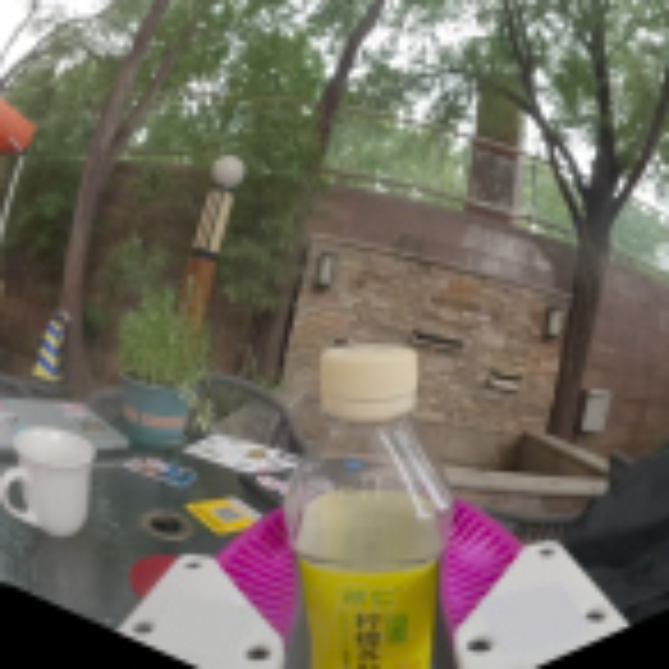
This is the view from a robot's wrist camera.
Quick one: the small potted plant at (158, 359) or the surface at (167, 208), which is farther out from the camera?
The surface at (167, 208) is the more distant one.
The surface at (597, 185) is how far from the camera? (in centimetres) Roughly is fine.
Estimated at 293 centimetres.
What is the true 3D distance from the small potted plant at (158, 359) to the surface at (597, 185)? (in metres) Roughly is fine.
approx 3.83 metres
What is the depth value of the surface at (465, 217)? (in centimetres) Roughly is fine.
338 centimetres from the camera.
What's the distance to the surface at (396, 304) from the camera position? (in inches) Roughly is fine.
That's 132 inches.
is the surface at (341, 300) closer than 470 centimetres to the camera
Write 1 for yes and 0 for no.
1
